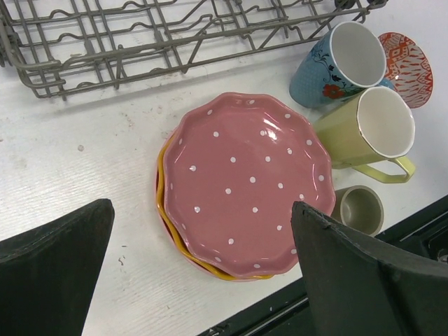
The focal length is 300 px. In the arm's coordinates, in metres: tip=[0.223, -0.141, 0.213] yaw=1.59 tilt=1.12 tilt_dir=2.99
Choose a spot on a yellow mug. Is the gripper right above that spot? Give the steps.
Yellow mug: pixel (371, 127)
Where the gripper would land: (147, 222)
Error right in the image: about 0.246 m
Error up in the image: about 0.113 m
Image right, in the arm's axes = (cos(yaw), sin(yaw)) = (cos(1.59), sin(1.59)) = (-0.019, 1.000)
Image up, in the arm's axes = (-sin(yaw), cos(yaw)) = (-1.000, -0.019)
Move = error right * image right + error up * image up = 0.246 * (-0.019, 1.000) + 0.113 * (-1.000, -0.019) = (-0.118, 0.244) m
New position = tip + move = (0.223, -0.141) + (-0.118, 0.244) = (0.105, 0.103) m
Distance to move = sqrt((-0.118)^2 + 0.244^2) = 0.271 m
Lined up (within 0.02 m)? 0.271 >= 0.02, so no
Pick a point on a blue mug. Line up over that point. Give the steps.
Blue mug: pixel (332, 70)
Where the gripper would land: (147, 222)
Error right in the image: about 0.182 m
Error up in the image: about 0.169 m
Image right, in the arm's axes = (cos(yaw), sin(yaw)) = (cos(1.59), sin(1.59)) = (-0.019, 1.000)
Image up, in the arm's axes = (-sin(yaw), cos(yaw)) = (-1.000, -0.019)
Move = error right * image right + error up * image up = 0.182 * (-0.019, 1.000) + 0.169 * (-1.000, -0.019) = (-0.172, 0.179) m
New position = tip + move = (0.223, -0.141) + (-0.172, 0.179) = (0.051, 0.038) m
Distance to move = sqrt((-0.172)^2 + 0.179^2) = 0.248 m
Lined up to begin with (within 0.02 m)? 0.248 >= 0.02, so no
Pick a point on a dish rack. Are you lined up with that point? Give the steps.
Dish rack: pixel (101, 43)
Where the gripper would land: (147, 222)
Error right in the image: about -0.066 m
Error up in the image: about 0.203 m
Image right, in the arm's axes = (cos(yaw), sin(yaw)) = (cos(1.59), sin(1.59)) = (-0.019, 1.000)
Image up, in the arm's axes = (-sin(yaw), cos(yaw)) = (-1.000, -0.019)
Move = error right * image right + error up * image up = -0.066 * (-0.019, 1.000) + 0.203 * (-1.000, -0.019) = (-0.202, -0.070) m
New position = tip + move = (0.223, -0.141) + (-0.202, -0.070) = (0.021, -0.211) m
Distance to move = sqrt((-0.202)^2 + (-0.070)^2) = 0.214 m
Lined up (within 0.02 m)? 0.214 >= 0.02, so no
